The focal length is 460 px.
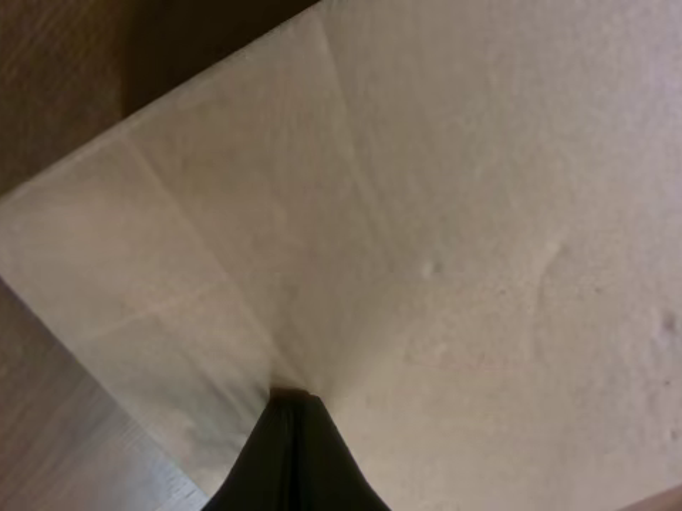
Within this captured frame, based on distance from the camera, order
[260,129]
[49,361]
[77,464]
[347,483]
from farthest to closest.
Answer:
[77,464], [49,361], [260,129], [347,483]

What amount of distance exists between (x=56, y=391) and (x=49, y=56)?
14.1 cm

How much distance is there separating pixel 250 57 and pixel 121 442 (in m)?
0.184

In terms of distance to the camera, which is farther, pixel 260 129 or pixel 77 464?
pixel 77 464

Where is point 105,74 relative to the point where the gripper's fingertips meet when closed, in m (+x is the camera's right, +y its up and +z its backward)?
(-0.072, 0.096, -0.057)

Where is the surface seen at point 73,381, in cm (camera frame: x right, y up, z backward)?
(-12.0, -5.6, -19.6)

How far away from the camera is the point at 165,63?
0.504 ft

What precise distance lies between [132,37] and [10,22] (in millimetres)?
39

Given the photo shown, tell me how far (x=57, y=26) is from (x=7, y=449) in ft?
0.624

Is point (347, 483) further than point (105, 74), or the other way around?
point (105, 74)

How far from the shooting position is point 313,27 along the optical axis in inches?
5.83

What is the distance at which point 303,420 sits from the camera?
3.21 inches

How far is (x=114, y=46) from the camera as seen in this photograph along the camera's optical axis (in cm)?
14.9

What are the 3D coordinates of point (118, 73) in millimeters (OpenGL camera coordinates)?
(-76, 63, -152)

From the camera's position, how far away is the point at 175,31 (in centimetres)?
15.1

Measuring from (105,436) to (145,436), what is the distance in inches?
0.73

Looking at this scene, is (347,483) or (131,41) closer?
(347,483)

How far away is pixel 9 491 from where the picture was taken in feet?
0.705

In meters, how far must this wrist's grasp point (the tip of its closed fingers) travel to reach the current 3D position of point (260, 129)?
0.087

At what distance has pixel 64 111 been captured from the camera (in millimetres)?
154

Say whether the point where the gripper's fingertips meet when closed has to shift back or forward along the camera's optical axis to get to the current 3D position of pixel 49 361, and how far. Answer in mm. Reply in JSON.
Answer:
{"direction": "forward", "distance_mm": 96}

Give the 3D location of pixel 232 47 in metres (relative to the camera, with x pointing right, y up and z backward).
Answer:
(-0.037, 0.071, -0.155)

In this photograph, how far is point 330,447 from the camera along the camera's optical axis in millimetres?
69

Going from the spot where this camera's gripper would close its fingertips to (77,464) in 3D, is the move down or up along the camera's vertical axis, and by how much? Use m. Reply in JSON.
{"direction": "down", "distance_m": 0.069}

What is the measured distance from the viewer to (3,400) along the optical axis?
0.195 metres

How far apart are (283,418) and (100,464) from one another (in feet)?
0.618

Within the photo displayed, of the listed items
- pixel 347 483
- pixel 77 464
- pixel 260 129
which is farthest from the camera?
pixel 77 464
